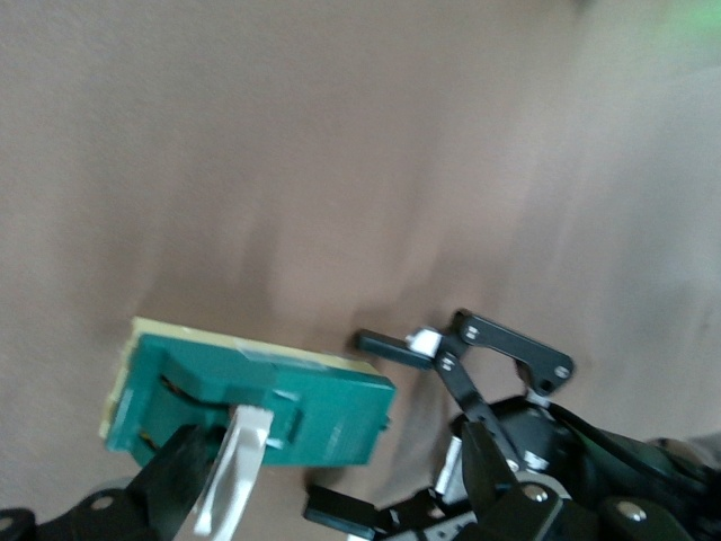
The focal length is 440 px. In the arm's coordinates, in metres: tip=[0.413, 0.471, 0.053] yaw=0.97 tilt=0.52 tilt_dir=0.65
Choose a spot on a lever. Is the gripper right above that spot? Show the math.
Lever: pixel (232, 475)
Spot straight below the gripper: (309, 400)
Gap right in the picture ≈ -0.040 m
Gap up in the picture ≈ 0.005 m (measured in the arm's xy plane; from this camera angle, the point appears below the landing spot)
Picture right, in the arm's axes = (cos(yaw), sin(yaw)) = (cos(0.97), sin(0.97)) = (0.565, 0.825)
Picture up, in the arm's axes = (-sin(yaw), cos(yaw)) = (-0.825, 0.565)
Move = gap right * picture right + gap up * picture up = -0.040 * (0.565, 0.825) + 0.005 * (-0.825, 0.565) = (-0.027, -0.030) m
New position = tip + move = (0.413, 0.471) + (-0.027, -0.030) = (0.386, 0.441) m
Distance to move = sqrt((-0.027)^2 + (-0.030)^2) = 0.040 m
Lined up (within 0.02 m)? 0.040 >= 0.02, so no
